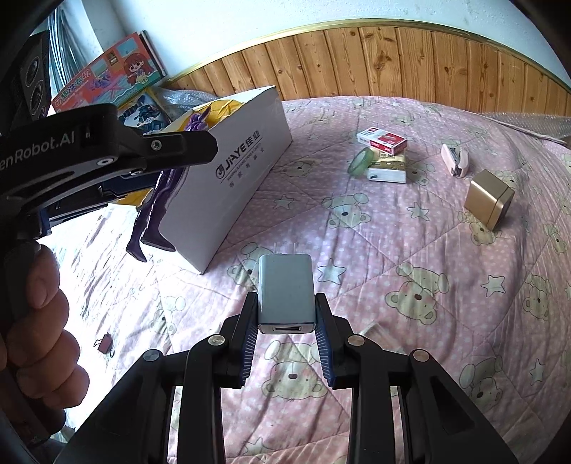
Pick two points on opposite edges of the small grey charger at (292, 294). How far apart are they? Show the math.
Real size ≈ 2.9 cm
Edge pixels: (258, 294), (314, 294)
Apparent size = 314 - 258 = 56 px
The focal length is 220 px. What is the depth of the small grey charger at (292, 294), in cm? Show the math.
Depth = focal length · real size / apparent size = 220 · 2.9 / 56 = 11.4 cm
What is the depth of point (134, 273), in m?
0.300
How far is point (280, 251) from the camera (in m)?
0.245
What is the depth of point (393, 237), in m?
0.214
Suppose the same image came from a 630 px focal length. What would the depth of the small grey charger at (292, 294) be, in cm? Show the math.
Depth = focal length · real size / apparent size = 630 · 2.9 / 56 = 32.6 cm
